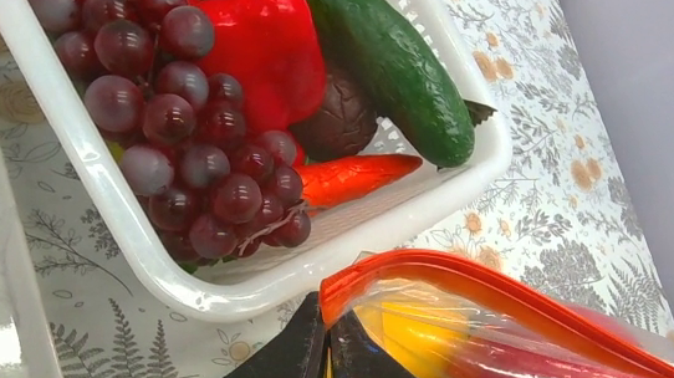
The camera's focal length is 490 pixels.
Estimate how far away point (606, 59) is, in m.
0.708
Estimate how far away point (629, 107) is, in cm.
68.1
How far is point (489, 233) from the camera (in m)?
0.456
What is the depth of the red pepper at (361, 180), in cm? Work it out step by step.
True size ≈ 2.7 cm
Endpoints: (356, 155), (364, 195)
Size in the image = √((364 - 356)² + (195 - 155)²) = 41 px
Depth = focal length × true size / size in the image = 490 × 2.7 / 41 = 32.3 cm
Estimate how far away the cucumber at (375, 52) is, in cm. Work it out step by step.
True size ≈ 4.4 cm
Endpoints: (353, 72), (409, 24)
Size in the image = √((409 - 353)² + (72 - 24)²) = 74 px
Depth = focal length × true size / size in the image = 490 × 4.4 / 74 = 29.1 cm
